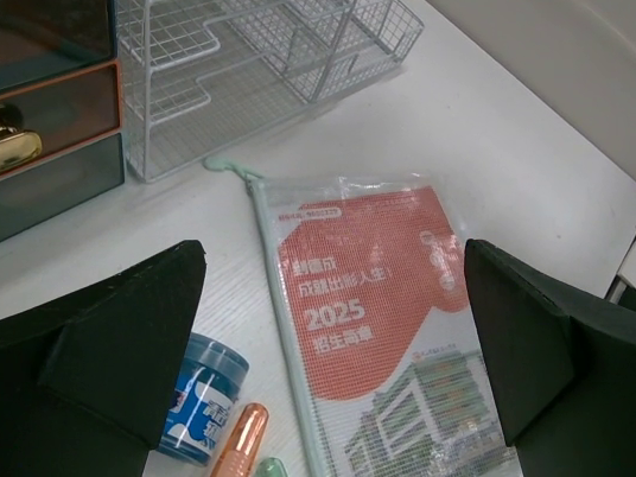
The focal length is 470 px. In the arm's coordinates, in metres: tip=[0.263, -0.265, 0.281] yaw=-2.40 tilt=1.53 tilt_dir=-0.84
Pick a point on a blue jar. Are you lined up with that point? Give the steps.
Blue jar: pixel (211, 373)
Spot straight below the gripper: (236, 405)
Error right in the image ≈ -0.021 m
Error up in the image ≈ 0.015 m
Image right, in the arm's axes = (cos(yaw), sin(yaw)) = (cos(-2.40), sin(-2.40)) = (-0.737, -0.675)
Image up, in the arm's axes = (-sin(yaw), cos(yaw)) = (0.675, -0.737)
Move = error right · image right + error up · image up = -0.021 · (-0.737, -0.675) + 0.015 · (0.675, -0.737) = (0.026, 0.003) m
New position = tip + move = (0.263, -0.265) + (0.026, 0.003) = (0.289, -0.262) m
Length of the move = √(0.026² + 0.003²) = 0.026 m
Lined up (within 0.02 m)? 0.026 ≥ 0.02, so no
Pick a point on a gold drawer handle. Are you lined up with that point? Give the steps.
Gold drawer handle: pixel (6, 147)
Spot straight below the gripper: (236, 405)
Error right in the image ≈ -0.169 m
Error up in the image ≈ 0.118 m
Image right, in the arm's axes = (cos(yaw), sin(yaw)) = (cos(-2.40), sin(-2.40)) = (-0.737, -0.675)
Image up, in the arm's axes = (-sin(yaw), cos(yaw)) = (0.675, -0.737)
Move = error right · image right + error up · image up = -0.169 · (-0.737, -0.675) + 0.118 · (0.675, -0.737) = (0.204, 0.027) m
New position = tip + move = (0.263, -0.265) + (0.204, 0.027) = (0.467, -0.238) m
Length of the move = √(0.204² + 0.027²) = 0.206 m
Lined up (within 0.02 m)? 0.206 ≥ 0.02, so no
